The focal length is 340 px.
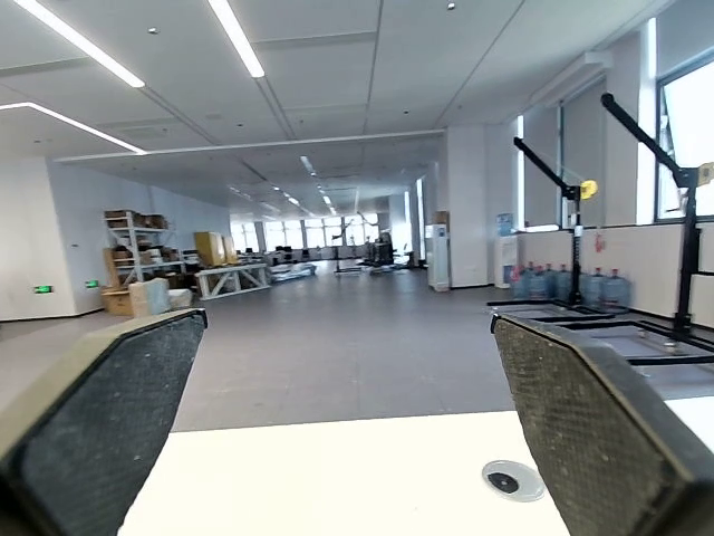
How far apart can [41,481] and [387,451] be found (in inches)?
15.35

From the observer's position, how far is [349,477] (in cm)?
35.8

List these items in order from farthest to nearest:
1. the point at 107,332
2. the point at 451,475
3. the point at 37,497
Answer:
1. the point at 451,475
2. the point at 107,332
3. the point at 37,497

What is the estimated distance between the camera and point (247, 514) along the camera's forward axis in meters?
0.321

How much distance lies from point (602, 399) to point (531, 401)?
2.4cm

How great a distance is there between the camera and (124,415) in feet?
0.220

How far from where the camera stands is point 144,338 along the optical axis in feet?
0.236

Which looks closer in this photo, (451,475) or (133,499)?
(133,499)

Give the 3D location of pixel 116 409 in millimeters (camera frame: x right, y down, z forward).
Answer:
(-46, 22, 65)

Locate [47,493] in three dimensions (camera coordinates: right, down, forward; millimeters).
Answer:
(-46, 30, 50)

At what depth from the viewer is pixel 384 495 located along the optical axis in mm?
331

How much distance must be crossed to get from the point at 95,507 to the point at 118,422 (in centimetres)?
1.4

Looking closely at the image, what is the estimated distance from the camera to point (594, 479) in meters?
0.061

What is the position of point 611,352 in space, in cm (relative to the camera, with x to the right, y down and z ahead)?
(4.9, 1.1, 6.5)

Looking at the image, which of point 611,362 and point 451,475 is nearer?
point 611,362

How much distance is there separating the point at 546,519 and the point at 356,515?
0.163 meters

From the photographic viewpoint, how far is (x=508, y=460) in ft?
1.197

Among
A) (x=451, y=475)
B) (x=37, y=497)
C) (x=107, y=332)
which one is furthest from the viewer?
(x=451, y=475)

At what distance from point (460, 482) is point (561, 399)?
32.3cm

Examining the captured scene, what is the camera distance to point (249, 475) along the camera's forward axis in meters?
0.374

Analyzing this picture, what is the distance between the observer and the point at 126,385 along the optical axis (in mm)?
67

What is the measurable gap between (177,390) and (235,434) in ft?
1.382
